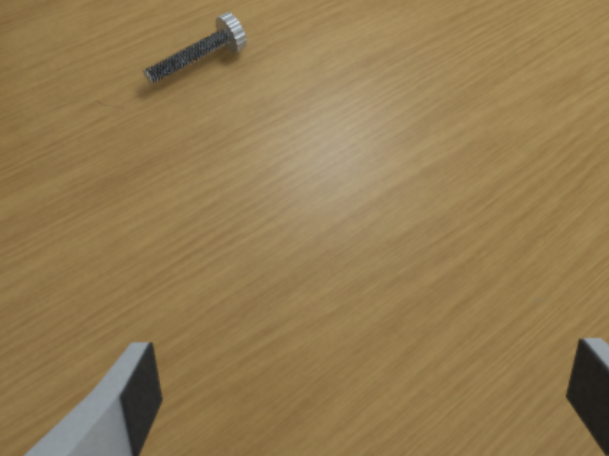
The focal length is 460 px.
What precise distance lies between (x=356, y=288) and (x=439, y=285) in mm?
45

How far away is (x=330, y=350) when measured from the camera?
8.53 inches

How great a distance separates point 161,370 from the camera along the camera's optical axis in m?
0.201

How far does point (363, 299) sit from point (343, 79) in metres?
0.120

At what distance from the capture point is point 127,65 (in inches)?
9.05

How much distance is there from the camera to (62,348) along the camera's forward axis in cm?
19.5

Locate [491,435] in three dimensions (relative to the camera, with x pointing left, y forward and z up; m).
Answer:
(-0.090, 0.222, -0.099)

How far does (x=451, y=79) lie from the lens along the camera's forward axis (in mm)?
267

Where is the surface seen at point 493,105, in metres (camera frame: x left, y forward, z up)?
(-0.112, 0.269, 0.073)

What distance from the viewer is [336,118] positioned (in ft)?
0.807

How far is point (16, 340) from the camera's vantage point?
7.60 inches

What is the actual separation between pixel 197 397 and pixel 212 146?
11.6 centimetres

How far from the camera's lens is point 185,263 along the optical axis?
0.213m
